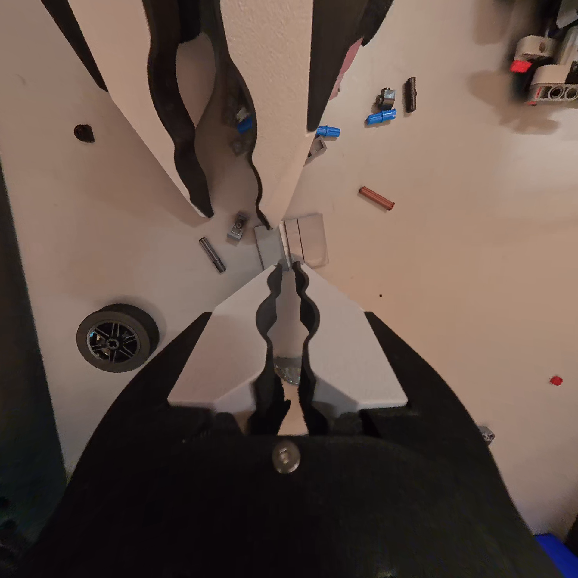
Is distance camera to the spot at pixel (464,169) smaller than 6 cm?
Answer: No.
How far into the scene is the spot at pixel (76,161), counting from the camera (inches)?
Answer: It's about 5 in away.
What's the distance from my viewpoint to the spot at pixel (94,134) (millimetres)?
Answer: The depth is 132 mm.
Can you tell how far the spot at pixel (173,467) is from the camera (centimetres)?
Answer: The spot at pixel (173,467) sits about 5 cm away.
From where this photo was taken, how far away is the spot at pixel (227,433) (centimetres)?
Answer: 6 cm or so.
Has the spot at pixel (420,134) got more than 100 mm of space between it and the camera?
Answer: Yes.
